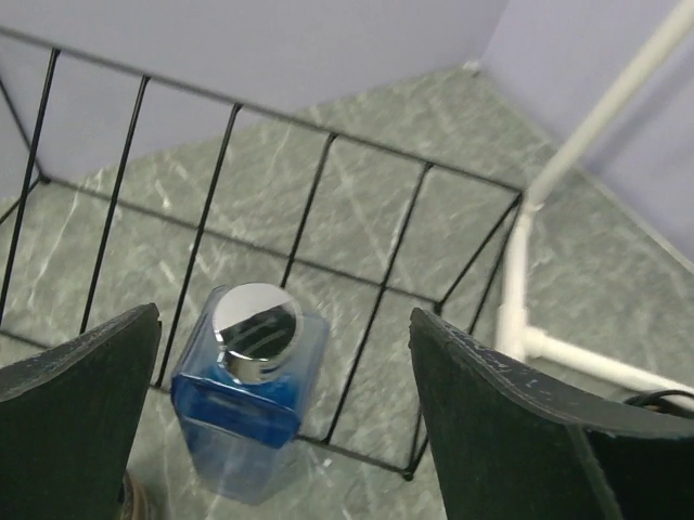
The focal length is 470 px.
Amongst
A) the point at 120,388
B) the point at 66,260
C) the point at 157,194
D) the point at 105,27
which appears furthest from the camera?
the point at 157,194

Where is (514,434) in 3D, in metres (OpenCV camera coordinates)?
(0.027, 0.029, 0.079)

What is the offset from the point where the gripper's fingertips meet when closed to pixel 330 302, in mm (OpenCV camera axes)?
(0, 31, 397)

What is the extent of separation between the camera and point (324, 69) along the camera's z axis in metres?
0.695

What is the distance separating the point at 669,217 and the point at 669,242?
42mm

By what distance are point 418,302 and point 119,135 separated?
0.425 meters

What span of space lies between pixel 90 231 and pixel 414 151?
1.534 ft

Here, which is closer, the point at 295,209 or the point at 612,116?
the point at 612,116

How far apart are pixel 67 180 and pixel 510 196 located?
23.94 inches

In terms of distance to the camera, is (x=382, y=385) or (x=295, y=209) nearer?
(x=382, y=385)

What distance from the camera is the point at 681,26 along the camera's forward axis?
1.432 feet

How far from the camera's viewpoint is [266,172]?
24.98 inches

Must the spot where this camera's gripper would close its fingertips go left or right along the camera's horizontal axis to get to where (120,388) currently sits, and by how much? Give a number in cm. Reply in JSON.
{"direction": "left", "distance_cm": 3.7}

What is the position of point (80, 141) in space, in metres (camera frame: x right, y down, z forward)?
(-0.323, -0.145, 0.539)

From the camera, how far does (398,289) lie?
0.569 meters

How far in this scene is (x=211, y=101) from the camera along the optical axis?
0.612 meters

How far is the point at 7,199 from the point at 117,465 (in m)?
0.555

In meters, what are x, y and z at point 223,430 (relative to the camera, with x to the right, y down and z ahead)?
(-0.057, 0.079, 0.211)

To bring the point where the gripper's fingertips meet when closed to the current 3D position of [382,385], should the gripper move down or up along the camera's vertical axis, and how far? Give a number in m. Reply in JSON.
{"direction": "down", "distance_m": 0.115}

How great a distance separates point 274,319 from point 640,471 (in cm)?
13.8

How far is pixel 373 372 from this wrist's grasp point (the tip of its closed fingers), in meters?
0.379

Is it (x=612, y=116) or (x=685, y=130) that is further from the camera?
(x=685, y=130)

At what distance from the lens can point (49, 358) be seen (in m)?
0.093

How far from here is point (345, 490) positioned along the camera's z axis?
1.434 ft

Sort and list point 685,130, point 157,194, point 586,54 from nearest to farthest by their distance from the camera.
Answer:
point 157,194
point 685,130
point 586,54

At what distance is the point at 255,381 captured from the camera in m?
0.190

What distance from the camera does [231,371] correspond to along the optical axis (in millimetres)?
183
